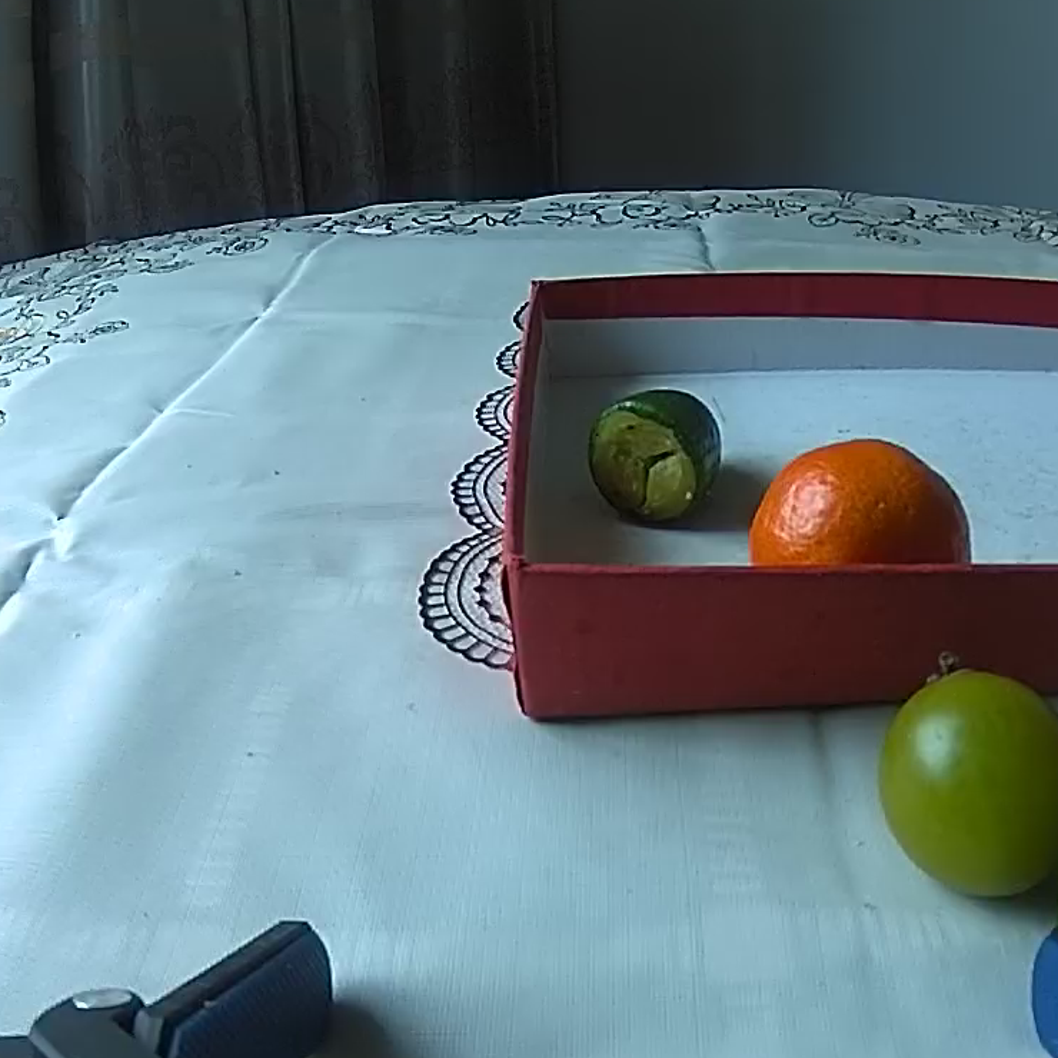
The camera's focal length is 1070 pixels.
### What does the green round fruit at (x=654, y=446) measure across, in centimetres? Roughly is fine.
About 3 centimetres across.

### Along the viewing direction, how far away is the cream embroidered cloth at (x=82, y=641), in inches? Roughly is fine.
It's 9 inches away.

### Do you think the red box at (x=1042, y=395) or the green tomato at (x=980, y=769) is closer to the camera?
The green tomato.

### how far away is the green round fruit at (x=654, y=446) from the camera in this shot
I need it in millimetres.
Its depth is about 255 millimetres.

